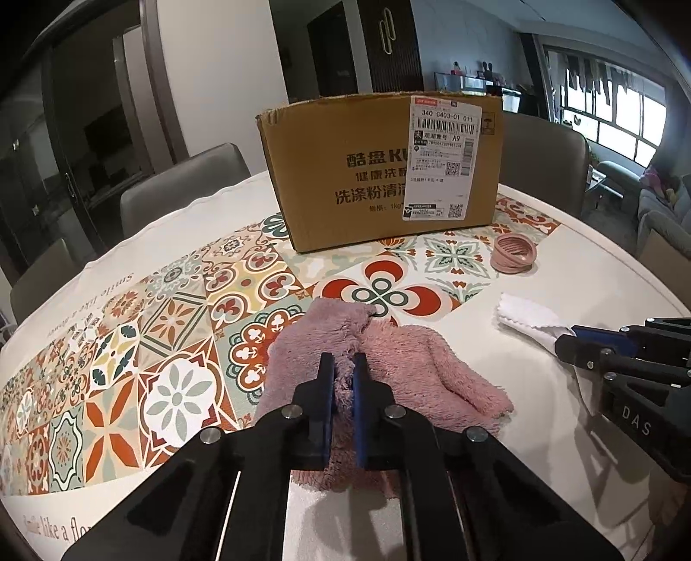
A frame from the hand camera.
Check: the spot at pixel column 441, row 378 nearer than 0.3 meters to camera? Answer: Yes.
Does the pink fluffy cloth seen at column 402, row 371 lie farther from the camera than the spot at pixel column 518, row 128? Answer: No.
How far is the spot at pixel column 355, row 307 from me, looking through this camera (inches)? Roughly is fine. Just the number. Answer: 7
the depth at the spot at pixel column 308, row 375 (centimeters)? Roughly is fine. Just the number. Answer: 13
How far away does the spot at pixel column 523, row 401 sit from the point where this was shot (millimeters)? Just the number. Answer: 127
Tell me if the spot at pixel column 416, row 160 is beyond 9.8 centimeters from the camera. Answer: Yes.
